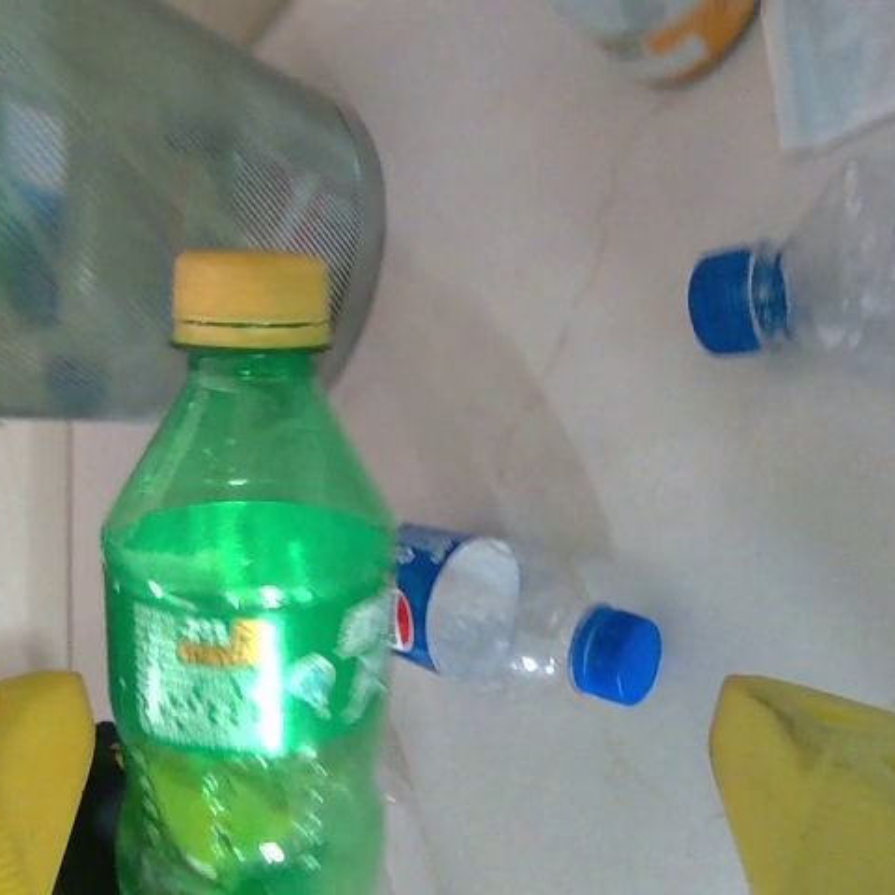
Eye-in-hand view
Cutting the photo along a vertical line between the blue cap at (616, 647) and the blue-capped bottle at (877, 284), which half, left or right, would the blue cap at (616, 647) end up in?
left
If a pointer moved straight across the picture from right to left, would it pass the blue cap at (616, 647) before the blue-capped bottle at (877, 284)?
no
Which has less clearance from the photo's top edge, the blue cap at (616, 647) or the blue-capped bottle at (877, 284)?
the blue-capped bottle
